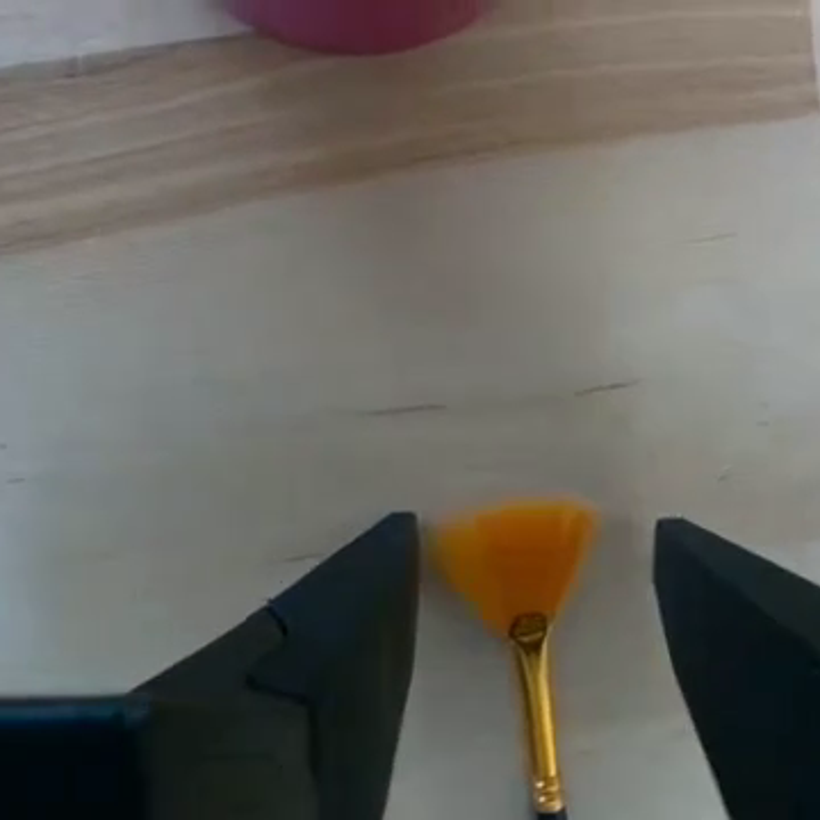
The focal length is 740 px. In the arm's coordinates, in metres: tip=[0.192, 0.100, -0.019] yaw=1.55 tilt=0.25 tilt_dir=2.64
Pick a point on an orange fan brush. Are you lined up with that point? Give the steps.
Orange fan brush: at (518, 568)
Where the gripper would land: (539, 545)
Error right in the image ≈ -0.007 m
Error up in the image ≈ 0.003 m
Image right, in the arm's axes = (cos(yaw), sin(yaw)) = (cos(1.55), sin(1.55)) = (0.021, 1.000)
Image up, in the arm's axes = (-sin(yaw), cos(yaw)) = (-1.000, 0.021)
Move = error right * image right + error up * image up = -0.007 * (0.021, 1.000) + 0.003 * (-1.000, 0.021) = (-0.003, -0.007) m
New position = tip + move = (0.192, 0.100) + (-0.003, -0.007) = (0.189, 0.093) m
Distance to move = sqrt((-0.003)^2 + (-0.007)^2) = 0.008 m
Lined up (within 0.02 m)? 0.008 < 0.02, so yes
